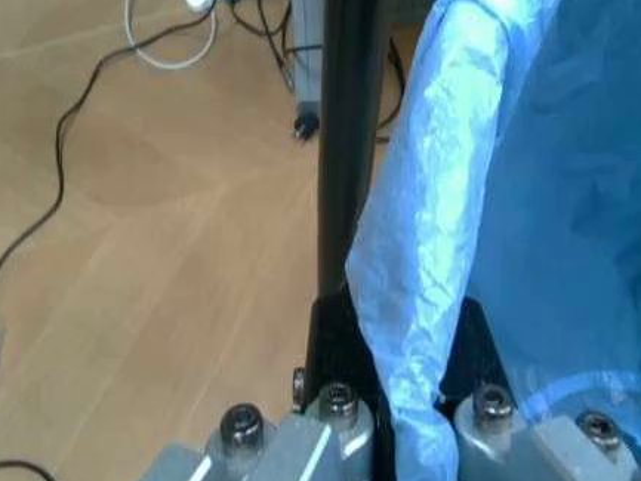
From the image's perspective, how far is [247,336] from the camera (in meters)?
0.781

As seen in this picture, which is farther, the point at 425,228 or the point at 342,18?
the point at 342,18

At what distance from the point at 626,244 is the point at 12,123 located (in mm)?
1093

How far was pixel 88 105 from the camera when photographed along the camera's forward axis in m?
0.999

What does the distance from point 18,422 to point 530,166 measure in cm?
80.5

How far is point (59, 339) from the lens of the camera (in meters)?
0.791

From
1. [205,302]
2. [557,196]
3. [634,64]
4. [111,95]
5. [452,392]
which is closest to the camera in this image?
[452,392]

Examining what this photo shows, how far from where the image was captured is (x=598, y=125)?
0.539ft

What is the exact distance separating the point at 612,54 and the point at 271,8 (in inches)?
40.46

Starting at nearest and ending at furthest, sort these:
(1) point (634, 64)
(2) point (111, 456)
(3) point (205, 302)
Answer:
1. (1) point (634, 64)
2. (2) point (111, 456)
3. (3) point (205, 302)

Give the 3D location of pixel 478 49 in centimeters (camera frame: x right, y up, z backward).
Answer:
(3.4, 3.0, -10.1)

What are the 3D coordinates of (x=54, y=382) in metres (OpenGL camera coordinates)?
(-0.413, -0.167, -0.761)

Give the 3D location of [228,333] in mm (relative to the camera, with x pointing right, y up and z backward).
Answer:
(-147, -114, -784)

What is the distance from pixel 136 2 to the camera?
112.4cm

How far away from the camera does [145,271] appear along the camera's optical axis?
2.746 feet

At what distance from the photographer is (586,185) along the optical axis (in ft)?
0.591

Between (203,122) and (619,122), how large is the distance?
0.886 meters

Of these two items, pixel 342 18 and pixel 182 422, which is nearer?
pixel 342 18

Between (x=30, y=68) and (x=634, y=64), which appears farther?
(x=30, y=68)

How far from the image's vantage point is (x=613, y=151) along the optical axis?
170 millimetres

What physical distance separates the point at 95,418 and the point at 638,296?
2.434ft

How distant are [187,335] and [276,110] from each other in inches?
15.22

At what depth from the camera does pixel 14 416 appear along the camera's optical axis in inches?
29.17
